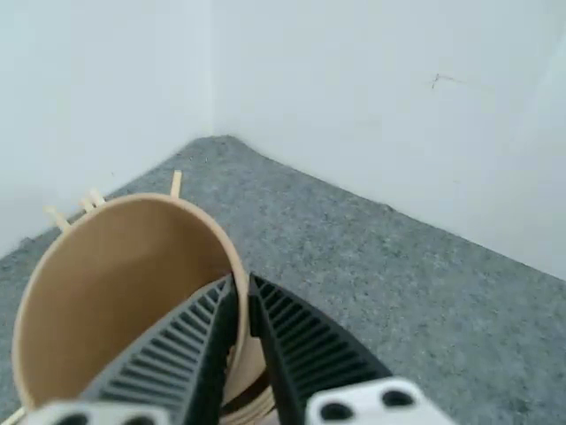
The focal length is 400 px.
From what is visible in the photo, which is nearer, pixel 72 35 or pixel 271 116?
pixel 72 35

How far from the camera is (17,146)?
1.359ft

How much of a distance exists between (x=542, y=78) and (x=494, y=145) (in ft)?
0.272

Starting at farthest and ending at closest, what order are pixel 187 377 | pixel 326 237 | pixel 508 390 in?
pixel 326 237, pixel 508 390, pixel 187 377

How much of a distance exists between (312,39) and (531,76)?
238mm

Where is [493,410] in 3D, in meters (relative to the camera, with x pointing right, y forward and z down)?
(0.186, 0.341, 0.172)

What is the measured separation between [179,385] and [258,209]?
0.452m

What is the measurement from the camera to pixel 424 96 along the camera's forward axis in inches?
18.15

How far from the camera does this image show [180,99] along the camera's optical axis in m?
0.566

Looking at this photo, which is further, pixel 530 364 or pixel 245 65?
pixel 245 65

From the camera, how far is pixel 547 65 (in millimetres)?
385

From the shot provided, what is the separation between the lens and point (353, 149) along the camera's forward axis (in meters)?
0.548

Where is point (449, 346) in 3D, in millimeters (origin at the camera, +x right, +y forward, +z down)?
(169, 387, 133)

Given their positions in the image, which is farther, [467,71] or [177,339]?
[467,71]

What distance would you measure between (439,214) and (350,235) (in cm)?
13.1

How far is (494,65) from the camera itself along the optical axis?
1.339 ft

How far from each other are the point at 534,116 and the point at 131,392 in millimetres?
466

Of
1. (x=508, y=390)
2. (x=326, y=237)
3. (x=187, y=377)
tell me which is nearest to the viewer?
(x=187, y=377)

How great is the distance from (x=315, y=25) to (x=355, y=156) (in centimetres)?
17.5

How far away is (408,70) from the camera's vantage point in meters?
0.454

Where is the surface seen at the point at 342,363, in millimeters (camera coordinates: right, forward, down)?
(15, 86, 33)

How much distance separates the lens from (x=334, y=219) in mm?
519

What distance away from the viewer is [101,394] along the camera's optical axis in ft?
0.254
